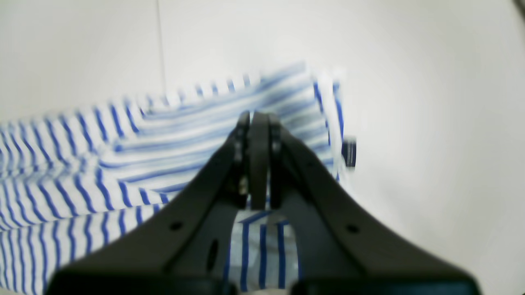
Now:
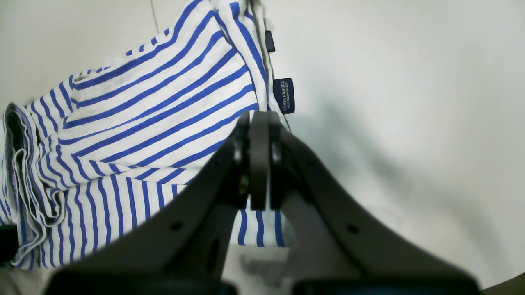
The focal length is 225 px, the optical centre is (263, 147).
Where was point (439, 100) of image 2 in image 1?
[402, 184]
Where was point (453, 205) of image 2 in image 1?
hidden
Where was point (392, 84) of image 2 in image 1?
[368, 166]
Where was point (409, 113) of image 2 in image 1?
[379, 191]
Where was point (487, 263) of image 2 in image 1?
out of view
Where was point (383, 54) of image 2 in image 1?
[363, 141]
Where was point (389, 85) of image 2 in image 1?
[366, 167]
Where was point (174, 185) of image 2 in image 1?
hidden
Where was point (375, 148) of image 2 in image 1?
hidden
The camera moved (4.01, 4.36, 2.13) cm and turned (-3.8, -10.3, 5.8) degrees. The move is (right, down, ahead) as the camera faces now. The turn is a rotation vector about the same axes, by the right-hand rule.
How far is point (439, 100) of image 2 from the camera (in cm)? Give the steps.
Match in image 1: (402, 184)
Lens distortion: small
Corrected for the turn = (402, 184) rotated by (3.8, 10.3, -5.8) degrees = (467, 155)
Parallax in y = 155 - 100 = 55 px
Pixels from centre = 155 - 147 = 8 px
Depth = (focal length * move down - pixels from centre * move ahead) / parallax = (225 * 4.36 - 8 * 2.13) / 55 = (981 - 17.04) / 55 = 963.96 / 55 = 17.5 cm
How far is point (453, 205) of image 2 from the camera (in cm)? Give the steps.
Match in image 1: hidden, so can't triangulate
Depth ~ 17.2 cm
